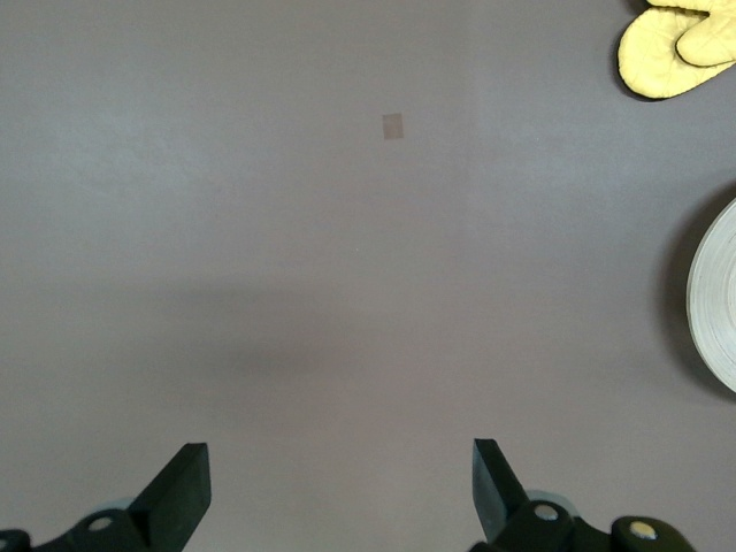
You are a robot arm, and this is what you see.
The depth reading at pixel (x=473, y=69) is 526 mm.
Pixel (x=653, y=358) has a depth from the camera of 561 mm.
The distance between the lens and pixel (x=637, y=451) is 579 mm.
